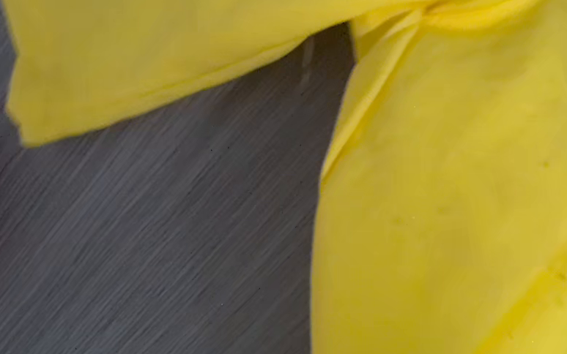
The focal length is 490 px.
**Question:** Determine the distance from the table seen at [117, 270] to the spot at pixel [486, 85]. Report lengths in mm.
**Answer:** 189 mm

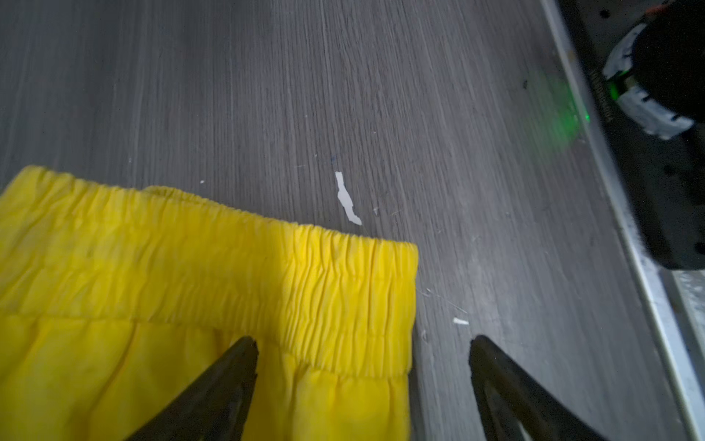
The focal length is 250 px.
**Question:** Determine the distance from the yellow fabric seen at [191, 267] to the spot at pixel [484, 174]. Report lengths in mm.
**Answer:** 165 mm

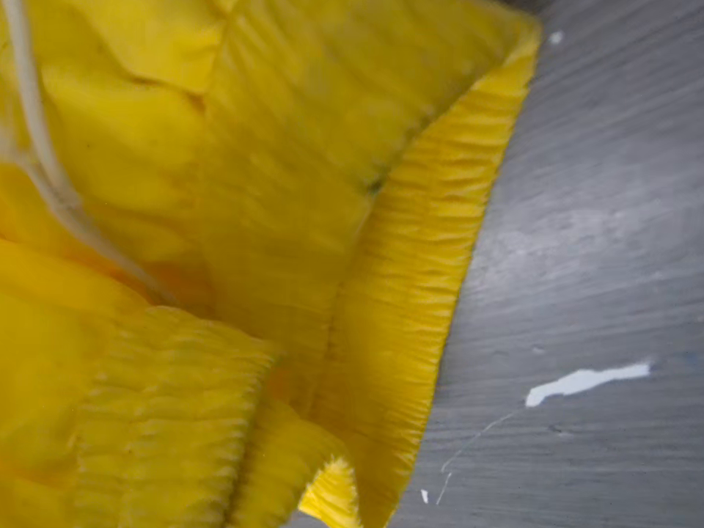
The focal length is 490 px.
**Question:** Determine the distance from the spot at pixel [613, 264] to the spot at pixel [501, 342]. Report lengths in mm.
**Answer:** 37 mm

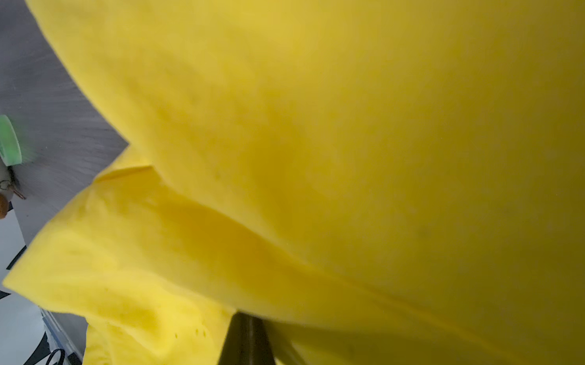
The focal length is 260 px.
**Question:** Determine the distance from the spot at pixel [26, 101] to the spot at pixel [130, 27]. Report lengths in mm.
**Answer:** 216 mm

